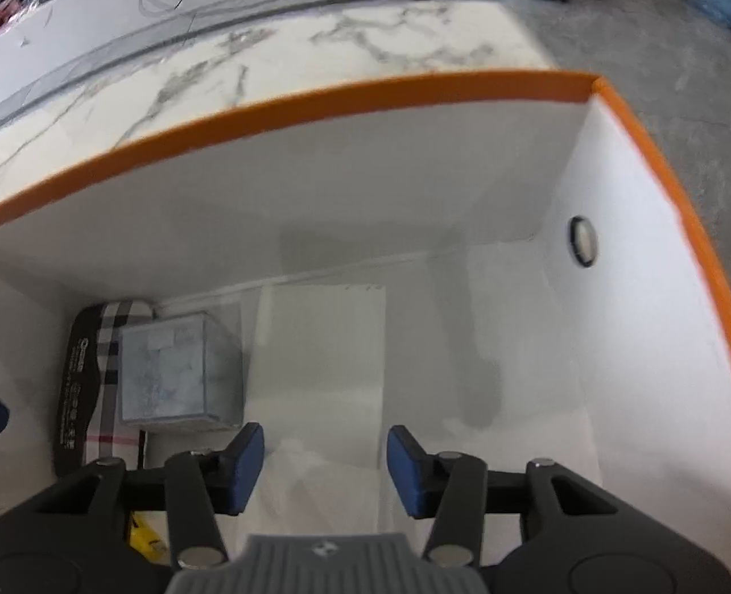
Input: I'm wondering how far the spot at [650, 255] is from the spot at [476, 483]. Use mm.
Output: ~101 mm
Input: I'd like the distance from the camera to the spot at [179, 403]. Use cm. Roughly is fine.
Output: ~16 cm
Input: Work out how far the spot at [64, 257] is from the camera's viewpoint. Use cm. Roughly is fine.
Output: ~16 cm
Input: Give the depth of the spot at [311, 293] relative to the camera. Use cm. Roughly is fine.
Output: ~19 cm
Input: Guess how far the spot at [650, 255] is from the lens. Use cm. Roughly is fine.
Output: ~12 cm
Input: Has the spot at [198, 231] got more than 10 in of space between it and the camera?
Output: Nope
